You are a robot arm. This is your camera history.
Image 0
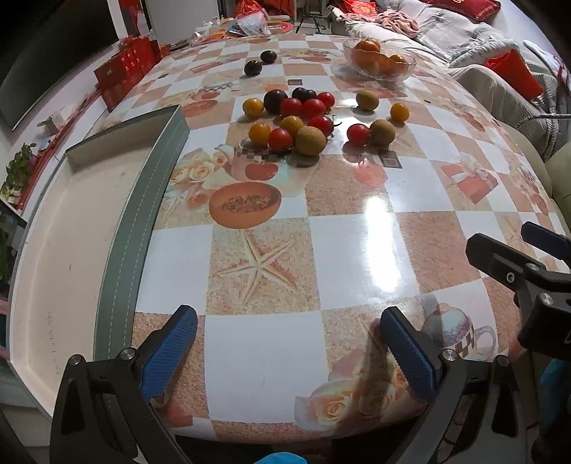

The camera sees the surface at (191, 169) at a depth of 0.171 m.
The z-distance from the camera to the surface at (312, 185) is 0.161 m.
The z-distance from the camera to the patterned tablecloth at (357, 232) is 0.142 m.
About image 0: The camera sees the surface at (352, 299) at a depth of 0.121 m.
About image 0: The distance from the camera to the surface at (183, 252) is 0.138 m.
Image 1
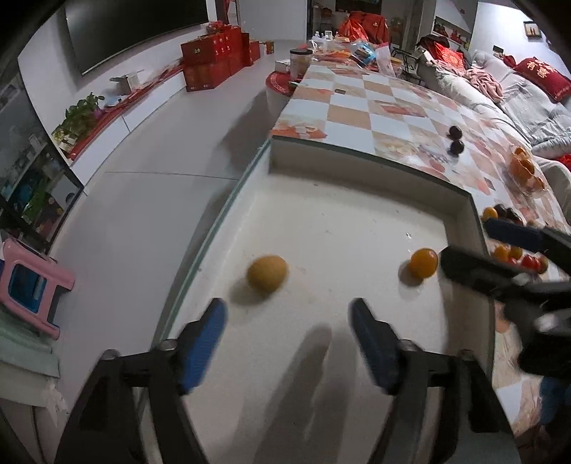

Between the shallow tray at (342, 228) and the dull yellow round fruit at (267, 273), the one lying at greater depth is the shallow tray.
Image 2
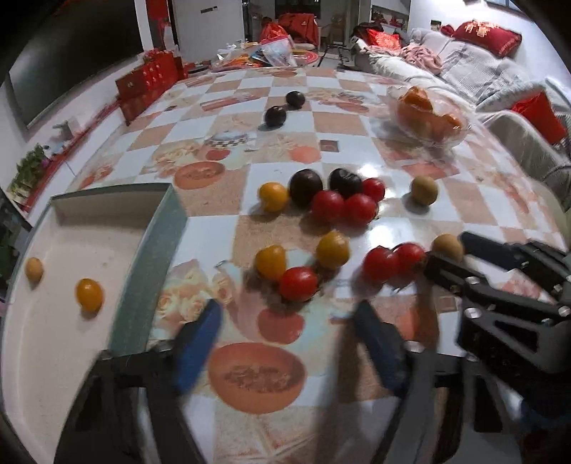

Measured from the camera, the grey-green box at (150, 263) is 0.110 m away.
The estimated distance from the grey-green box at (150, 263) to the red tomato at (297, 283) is 0.085 m.
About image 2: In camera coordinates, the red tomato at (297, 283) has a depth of 0.115 m.
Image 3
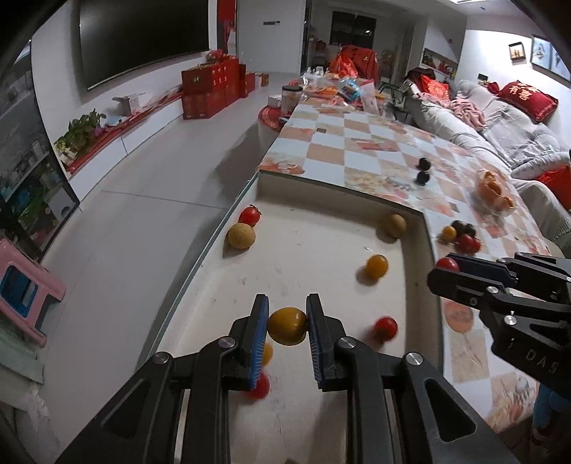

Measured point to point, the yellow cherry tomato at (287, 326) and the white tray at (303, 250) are 0.122 m apart.
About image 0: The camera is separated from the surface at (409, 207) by 0.152 m.
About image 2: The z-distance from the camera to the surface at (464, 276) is 0.096 m.
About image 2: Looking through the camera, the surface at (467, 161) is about 0.215 m away.
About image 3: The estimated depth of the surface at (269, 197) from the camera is 0.269 m.
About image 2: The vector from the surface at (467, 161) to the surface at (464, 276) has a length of 0.233 m.
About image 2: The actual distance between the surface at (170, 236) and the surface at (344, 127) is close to 0.226 m.
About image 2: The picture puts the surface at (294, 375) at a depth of 0.102 m.
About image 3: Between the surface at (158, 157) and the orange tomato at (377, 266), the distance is 1.708 m.
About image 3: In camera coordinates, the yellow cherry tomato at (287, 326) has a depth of 0.106 m.
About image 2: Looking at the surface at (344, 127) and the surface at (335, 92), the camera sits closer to the surface at (344, 127).
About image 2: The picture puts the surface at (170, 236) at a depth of 0.132 m.
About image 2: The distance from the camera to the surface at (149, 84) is 1.348 m.
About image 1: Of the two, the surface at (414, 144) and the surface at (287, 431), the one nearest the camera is the surface at (287, 431).
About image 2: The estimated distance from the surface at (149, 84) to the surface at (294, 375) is 2.387 m.
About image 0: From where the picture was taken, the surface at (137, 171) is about 0.170 m away.
